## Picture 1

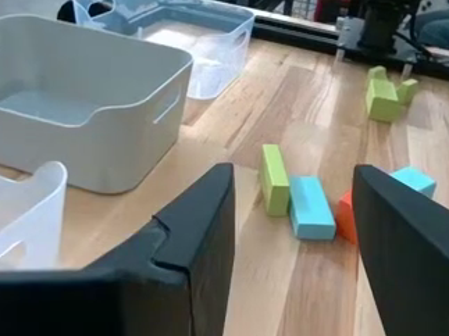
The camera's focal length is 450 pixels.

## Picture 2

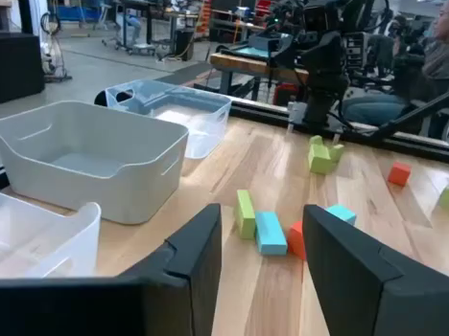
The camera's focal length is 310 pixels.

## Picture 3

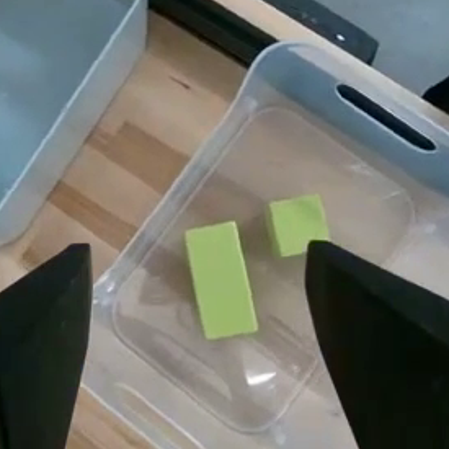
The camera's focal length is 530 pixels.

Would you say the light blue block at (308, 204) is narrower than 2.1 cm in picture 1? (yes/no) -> no
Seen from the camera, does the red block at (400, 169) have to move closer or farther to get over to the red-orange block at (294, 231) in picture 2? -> closer
